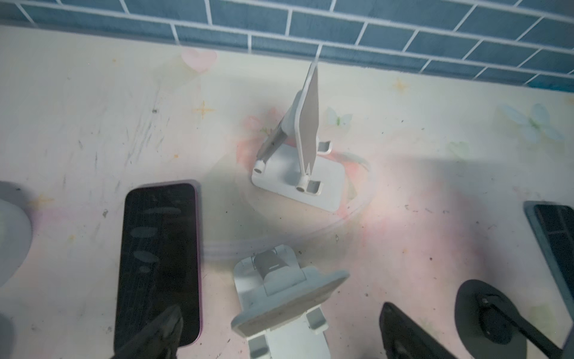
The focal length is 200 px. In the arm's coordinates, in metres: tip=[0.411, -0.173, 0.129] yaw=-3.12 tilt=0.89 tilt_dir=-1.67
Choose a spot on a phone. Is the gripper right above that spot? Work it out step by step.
Phone: at (158, 283)
Spot straight below the gripper: (276, 312)
Gap right in the picture: about -0.096 m
Gap up in the picture: about 0.016 m
Picture right, in the arm's axes = (cos(yaw), sin(yaw)) = (cos(-3.12), sin(-3.12)) = (-1.000, -0.022)
Picture up, in the arm's axes = (-sin(yaw), cos(yaw)) = (0.022, -1.000)
Move = gap right * picture right + gap up * picture up = -0.096 * (-1.000, -0.022) + 0.016 * (0.022, -1.000) = (0.096, -0.014) m
Target = tip + move = (0.411, -0.173) + (0.096, -0.014) = (0.507, -0.187) m
Length of the move = sqrt(0.096^2 + (-0.014)^2) = 0.097 m
Lined up (within 0.02 m)? 0.097 >= 0.02, so no
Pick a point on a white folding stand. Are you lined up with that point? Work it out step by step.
White folding stand: at (284, 172)
Spot straight below the gripper: (276, 312)
Gap right in the picture: about 0.025 m
Gap up in the picture: about 0.134 m
Picture right, in the arm's axes = (cos(yaw), sin(yaw)) = (cos(-3.12), sin(-3.12)) = (-1.000, -0.022)
Picture up, in the arm's axes = (-sin(yaw), cos(yaw)) = (0.022, -1.000)
Move = gap right * picture right + gap up * picture up = 0.025 * (-1.000, -0.022) + 0.134 * (0.022, -1.000) = (-0.022, -0.135) m
Target = tip + move = (0.411, -0.173) + (-0.022, -0.135) = (0.389, -0.308) m
Length of the move = sqrt((-0.022)^2 + (-0.135)^2) = 0.137 m
Lined up (within 0.02 m)? 0.137 >= 0.02, so no
